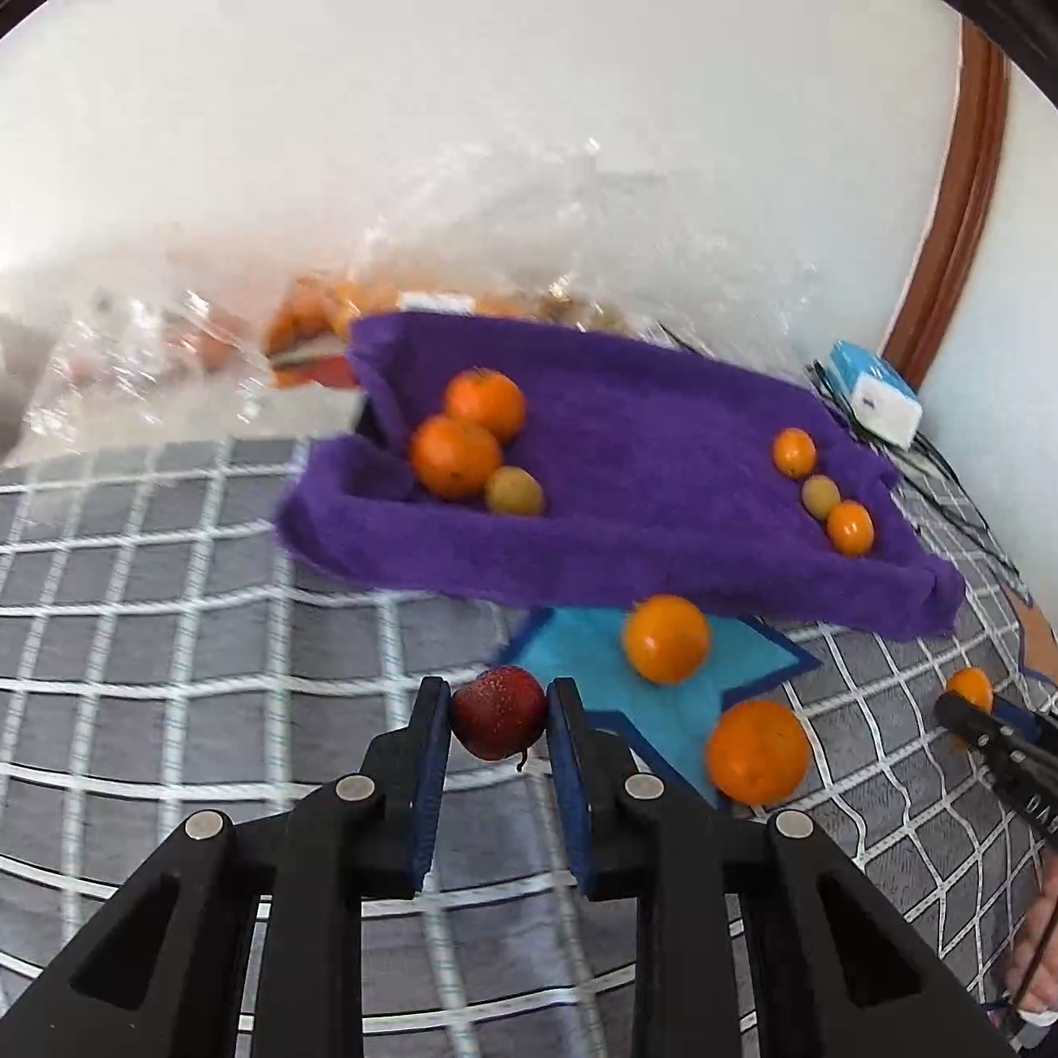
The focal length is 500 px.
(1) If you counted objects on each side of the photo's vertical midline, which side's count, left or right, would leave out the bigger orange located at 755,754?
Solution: left
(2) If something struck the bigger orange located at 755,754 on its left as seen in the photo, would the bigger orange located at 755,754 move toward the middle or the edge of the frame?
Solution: the edge
